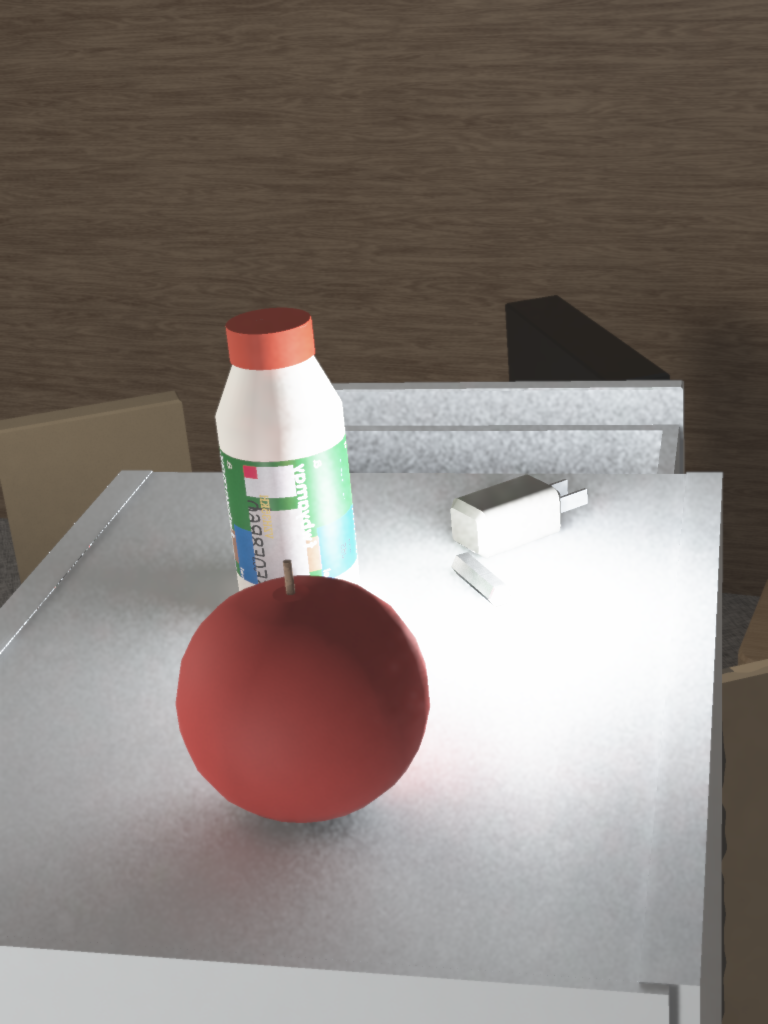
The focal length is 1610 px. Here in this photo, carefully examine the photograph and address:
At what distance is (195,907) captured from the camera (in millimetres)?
443

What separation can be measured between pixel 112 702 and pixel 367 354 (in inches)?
132.98

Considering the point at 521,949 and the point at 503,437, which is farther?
the point at 503,437

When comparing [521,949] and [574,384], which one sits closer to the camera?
[521,949]

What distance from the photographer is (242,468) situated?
1.862 ft

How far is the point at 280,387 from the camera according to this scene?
0.558 metres

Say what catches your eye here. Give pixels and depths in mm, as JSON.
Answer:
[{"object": "bottle", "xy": [284, 453], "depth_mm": 561}]

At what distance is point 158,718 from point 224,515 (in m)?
0.162

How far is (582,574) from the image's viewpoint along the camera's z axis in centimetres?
60.5

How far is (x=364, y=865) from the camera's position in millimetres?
453

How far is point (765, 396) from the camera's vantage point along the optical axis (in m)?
3.557

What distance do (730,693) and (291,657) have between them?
0.930 meters

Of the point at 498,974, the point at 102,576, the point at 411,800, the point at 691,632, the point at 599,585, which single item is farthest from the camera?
the point at 102,576

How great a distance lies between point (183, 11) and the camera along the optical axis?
3707 mm

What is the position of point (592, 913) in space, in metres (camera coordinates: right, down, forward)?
(0.055, 0.106, 0.426)

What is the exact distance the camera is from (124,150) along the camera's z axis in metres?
3.919

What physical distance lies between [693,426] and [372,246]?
85.3 centimetres

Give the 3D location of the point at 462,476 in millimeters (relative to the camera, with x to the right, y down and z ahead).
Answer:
(34, -15, 700)
